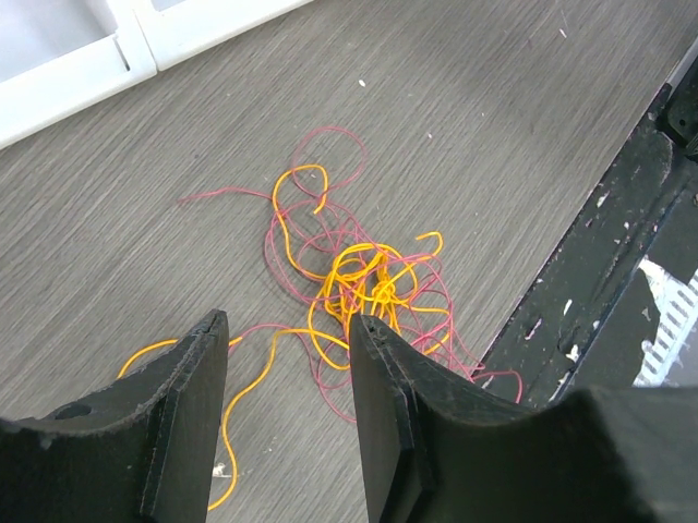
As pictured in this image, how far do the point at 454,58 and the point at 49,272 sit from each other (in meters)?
0.321

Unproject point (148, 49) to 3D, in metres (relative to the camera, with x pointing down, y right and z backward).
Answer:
(-0.122, -0.115, -0.259)

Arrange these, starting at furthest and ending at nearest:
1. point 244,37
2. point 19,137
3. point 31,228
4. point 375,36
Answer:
point 375,36 > point 244,37 > point 31,228 > point 19,137

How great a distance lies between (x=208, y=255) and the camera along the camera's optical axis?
0.292 meters

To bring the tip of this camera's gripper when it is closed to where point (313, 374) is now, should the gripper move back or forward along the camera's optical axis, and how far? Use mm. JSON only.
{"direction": "forward", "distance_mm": 153}

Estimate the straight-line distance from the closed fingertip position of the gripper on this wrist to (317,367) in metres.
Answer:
0.162

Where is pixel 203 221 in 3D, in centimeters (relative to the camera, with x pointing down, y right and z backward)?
(-2.5, -9.3, -29.4)

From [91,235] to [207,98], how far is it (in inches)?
4.60

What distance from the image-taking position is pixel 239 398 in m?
0.285

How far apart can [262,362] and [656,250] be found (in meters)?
0.322

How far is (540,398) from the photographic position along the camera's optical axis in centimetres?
34.7

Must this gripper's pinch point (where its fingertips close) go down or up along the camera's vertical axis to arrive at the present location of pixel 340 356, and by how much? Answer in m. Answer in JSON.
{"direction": "down", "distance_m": 0.044}

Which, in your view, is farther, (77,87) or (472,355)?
(472,355)

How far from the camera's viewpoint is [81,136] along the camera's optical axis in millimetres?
278

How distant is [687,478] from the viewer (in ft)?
0.108

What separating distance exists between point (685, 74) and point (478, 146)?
22.1 cm

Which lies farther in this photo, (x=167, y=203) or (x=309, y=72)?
(x=309, y=72)

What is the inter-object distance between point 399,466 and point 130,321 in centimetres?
23.8

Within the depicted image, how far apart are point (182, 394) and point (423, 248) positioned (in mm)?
271

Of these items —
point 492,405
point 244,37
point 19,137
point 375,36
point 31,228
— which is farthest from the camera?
point 375,36

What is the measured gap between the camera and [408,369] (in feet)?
0.315

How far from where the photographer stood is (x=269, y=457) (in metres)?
0.286

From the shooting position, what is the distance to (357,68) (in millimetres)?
342

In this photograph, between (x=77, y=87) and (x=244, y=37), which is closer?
(x=77, y=87)

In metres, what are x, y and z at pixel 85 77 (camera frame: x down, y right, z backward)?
(-0.102, -0.146, -0.247)

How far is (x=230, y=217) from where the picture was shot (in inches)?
11.79

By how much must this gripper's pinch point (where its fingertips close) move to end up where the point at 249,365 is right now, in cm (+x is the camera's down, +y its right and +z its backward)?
(4.6, -4.5, -14.2)
